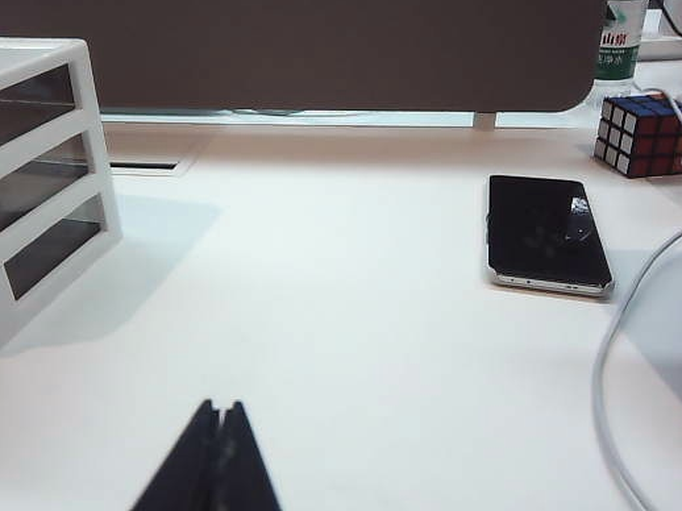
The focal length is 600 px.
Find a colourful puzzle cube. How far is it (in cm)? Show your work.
Location: (644, 132)
Endpoints: (643, 95), (643, 177)
Size in the image = 177 - 95 = 82 px
Real size: about 7.6 cm
Depth = focal length * real size / size in the image = 600 * 7.6 / 82 = 55.6 cm
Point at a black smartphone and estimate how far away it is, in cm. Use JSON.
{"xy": [547, 232], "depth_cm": 44.4}
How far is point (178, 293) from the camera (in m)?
0.413
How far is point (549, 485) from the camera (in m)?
0.268
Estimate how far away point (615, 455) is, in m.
0.279
